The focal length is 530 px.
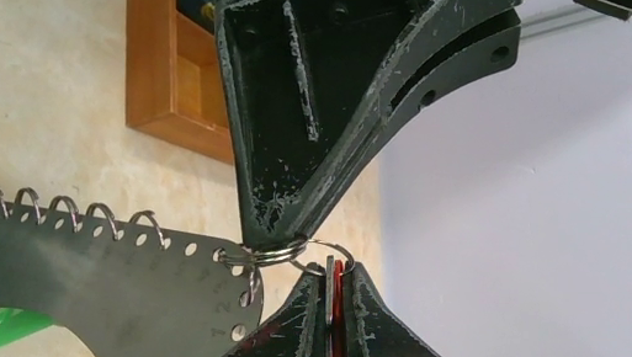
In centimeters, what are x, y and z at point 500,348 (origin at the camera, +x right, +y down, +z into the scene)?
(27.1, 25.0, 75.4)

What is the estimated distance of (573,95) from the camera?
33.51 inches

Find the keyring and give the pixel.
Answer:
(275,256)

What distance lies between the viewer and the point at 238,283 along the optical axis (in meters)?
0.156

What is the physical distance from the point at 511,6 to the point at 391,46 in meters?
0.049

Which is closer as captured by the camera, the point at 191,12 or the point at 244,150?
the point at 244,150

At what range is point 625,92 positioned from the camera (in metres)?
0.815

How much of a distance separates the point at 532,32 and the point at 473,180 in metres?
0.287

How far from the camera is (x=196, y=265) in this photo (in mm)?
169

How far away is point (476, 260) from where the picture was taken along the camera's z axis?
0.823 m

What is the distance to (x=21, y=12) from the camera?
0.377 metres

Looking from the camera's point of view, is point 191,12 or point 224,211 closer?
point 191,12

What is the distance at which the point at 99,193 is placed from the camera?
40.2cm

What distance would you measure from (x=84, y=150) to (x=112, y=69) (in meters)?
0.078

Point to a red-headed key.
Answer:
(336, 323)

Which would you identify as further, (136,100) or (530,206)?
(530,206)

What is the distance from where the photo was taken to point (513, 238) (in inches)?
31.86

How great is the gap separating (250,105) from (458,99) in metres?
0.836

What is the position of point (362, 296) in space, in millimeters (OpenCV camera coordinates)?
(10, 25, 111)
